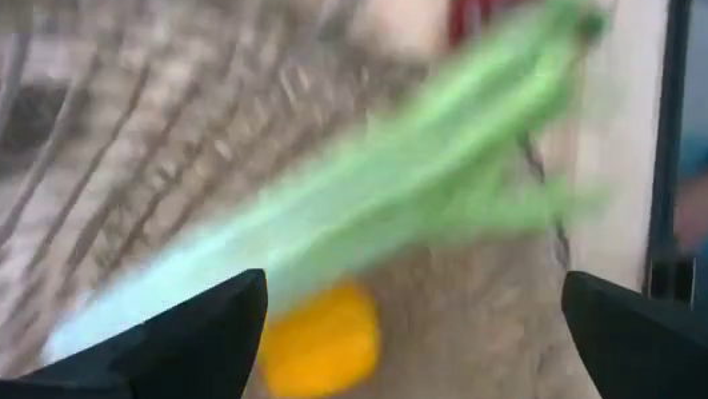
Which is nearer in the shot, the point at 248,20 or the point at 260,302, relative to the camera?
the point at 260,302

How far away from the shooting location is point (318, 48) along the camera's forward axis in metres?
0.383

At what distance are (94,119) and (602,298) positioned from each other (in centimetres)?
40.4

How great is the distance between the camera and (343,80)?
37.8cm

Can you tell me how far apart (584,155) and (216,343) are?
14.60 inches

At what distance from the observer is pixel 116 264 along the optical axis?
0.357 metres

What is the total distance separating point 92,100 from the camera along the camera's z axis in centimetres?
37.7

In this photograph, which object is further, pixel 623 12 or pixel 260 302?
pixel 623 12

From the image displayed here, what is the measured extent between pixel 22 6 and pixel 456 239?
422mm

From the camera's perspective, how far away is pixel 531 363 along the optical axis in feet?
1.133

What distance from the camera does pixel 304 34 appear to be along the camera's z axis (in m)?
0.385

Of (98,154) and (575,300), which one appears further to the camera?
(98,154)

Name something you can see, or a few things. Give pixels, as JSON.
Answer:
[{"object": "yellow-orange pepper", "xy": [323, 343]}, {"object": "leek", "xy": [350, 196]}]

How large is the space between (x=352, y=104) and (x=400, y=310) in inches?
7.02

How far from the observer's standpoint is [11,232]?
0.365 meters

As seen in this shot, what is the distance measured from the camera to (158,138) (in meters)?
0.372

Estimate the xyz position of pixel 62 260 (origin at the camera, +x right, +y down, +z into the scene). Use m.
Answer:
(-0.237, 0.050, 0.361)

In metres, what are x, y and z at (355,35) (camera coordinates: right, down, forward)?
(0.002, -0.144, 0.385)
